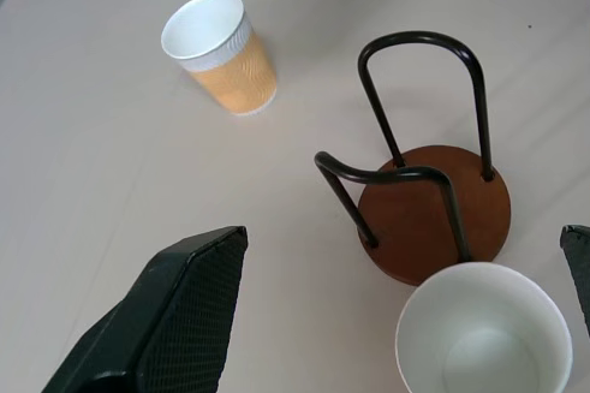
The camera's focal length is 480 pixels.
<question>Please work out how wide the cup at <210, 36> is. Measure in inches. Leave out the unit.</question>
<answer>2.4</answer>
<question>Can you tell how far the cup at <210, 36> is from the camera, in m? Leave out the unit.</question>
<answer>0.389</answer>
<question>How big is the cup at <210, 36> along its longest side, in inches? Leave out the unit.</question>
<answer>4.0</answer>
